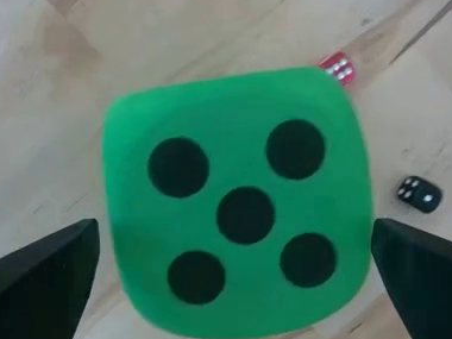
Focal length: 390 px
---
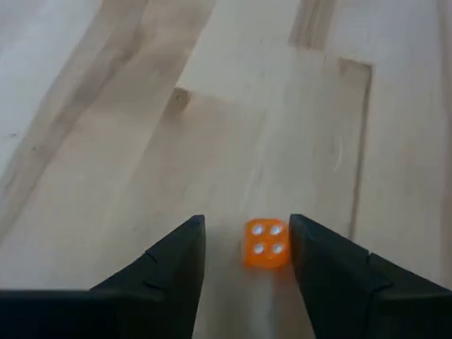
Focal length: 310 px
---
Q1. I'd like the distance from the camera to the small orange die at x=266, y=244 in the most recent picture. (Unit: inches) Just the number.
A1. 4.1

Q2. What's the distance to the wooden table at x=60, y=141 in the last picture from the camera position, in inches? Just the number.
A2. 5.0

